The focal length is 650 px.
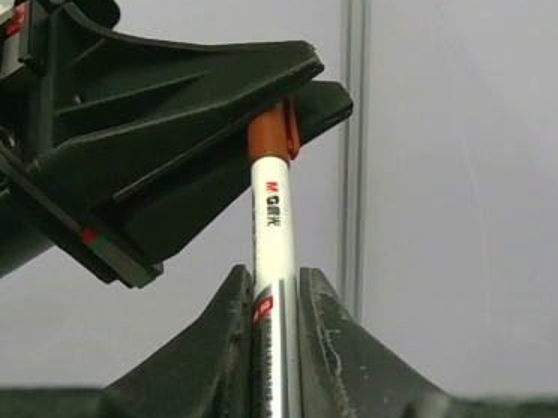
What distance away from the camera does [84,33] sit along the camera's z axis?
0.229 metres

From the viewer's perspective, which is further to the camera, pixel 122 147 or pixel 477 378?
pixel 477 378

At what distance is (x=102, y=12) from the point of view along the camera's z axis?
0.296 metres

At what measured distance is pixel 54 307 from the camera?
2.330 ft

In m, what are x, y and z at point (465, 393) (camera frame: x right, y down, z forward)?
(0.256, 0.253, 0.889)

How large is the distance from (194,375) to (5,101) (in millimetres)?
157

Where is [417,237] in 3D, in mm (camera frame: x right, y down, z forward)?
(197, 40, 921)

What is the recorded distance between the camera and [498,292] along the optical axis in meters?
0.836

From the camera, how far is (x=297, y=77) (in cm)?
18.1

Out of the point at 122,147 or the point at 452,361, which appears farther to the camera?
the point at 452,361

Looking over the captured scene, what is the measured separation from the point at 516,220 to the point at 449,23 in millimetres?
275

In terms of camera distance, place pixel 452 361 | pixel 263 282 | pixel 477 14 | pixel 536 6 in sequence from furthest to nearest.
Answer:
pixel 452 361 > pixel 477 14 > pixel 536 6 > pixel 263 282

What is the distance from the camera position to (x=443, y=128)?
34.40 inches

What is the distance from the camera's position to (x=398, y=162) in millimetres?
936

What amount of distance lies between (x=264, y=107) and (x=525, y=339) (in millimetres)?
732

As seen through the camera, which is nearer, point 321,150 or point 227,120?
point 227,120

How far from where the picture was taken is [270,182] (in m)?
0.171

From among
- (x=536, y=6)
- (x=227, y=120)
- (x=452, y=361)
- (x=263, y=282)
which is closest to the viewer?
(x=263, y=282)

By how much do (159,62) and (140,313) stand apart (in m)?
0.606

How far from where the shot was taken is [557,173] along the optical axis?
0.762 meters

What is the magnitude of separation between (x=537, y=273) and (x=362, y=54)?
0.405 m

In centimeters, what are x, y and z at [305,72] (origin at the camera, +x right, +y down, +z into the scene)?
(0.7, -3.8, 18.2)

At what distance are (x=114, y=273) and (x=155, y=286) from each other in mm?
590
